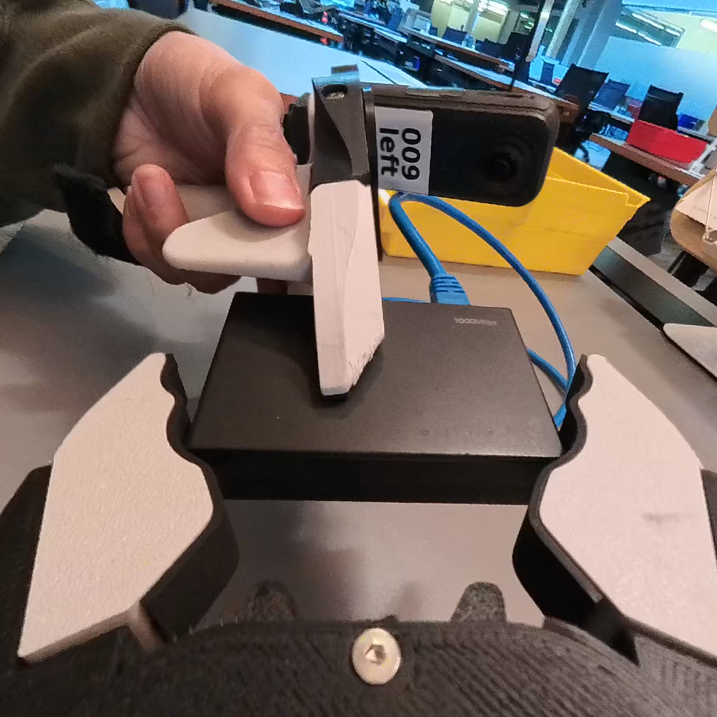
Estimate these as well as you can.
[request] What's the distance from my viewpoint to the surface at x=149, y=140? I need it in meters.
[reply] 0.182 meters, roughly.
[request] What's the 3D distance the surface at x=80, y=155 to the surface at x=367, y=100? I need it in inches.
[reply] approx 5.2 inches
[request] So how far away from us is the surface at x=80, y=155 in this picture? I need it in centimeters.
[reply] The depth is 19.1 centimeters.
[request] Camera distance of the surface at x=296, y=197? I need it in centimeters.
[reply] It's about 11.9 centimeters away.
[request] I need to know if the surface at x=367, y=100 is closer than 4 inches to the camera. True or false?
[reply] False.
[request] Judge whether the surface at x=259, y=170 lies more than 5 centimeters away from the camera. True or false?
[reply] True.
